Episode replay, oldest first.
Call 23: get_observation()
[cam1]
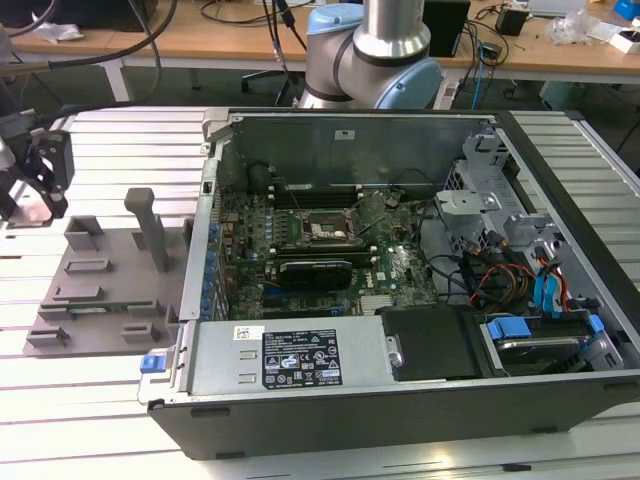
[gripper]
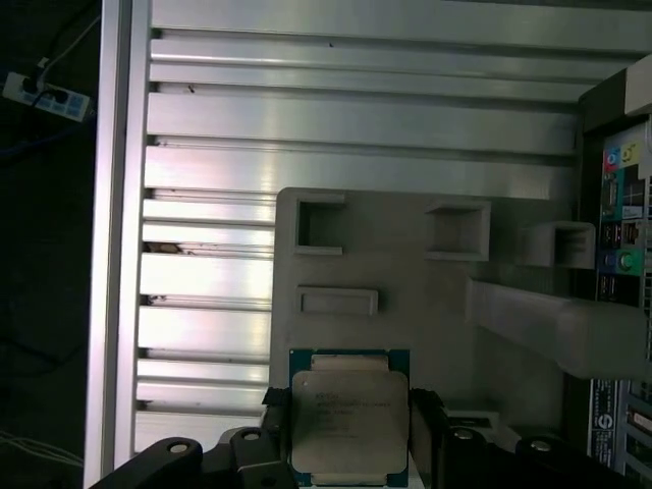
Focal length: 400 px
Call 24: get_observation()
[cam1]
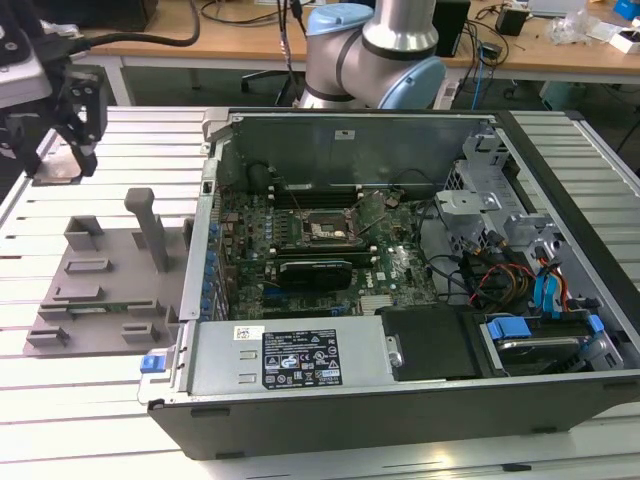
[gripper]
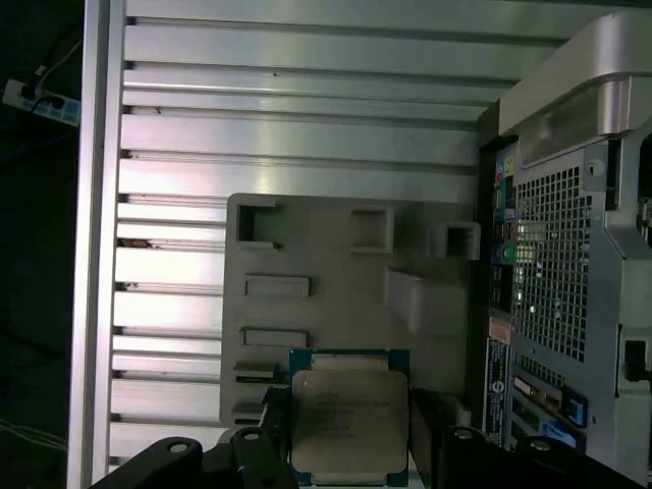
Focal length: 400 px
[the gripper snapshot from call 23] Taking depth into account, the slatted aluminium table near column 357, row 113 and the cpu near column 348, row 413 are 22 cm apart.
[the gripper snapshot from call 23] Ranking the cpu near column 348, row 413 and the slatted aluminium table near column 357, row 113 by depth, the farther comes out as the slatted aluminium table.
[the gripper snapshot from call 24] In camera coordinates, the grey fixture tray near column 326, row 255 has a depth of 35 cm.
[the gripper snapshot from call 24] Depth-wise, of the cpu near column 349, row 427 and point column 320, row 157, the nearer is the cpu near column 349, row 427.
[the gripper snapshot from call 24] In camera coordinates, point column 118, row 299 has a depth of 36 cm.
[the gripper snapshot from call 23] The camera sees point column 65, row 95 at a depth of 106 cm.
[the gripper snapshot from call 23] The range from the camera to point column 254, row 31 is 29 cm.
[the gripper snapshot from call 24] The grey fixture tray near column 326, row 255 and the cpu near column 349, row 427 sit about 22 cm from each other.
